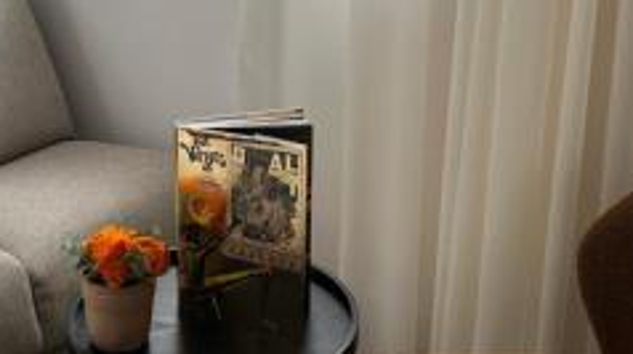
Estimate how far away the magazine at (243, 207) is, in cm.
148.7
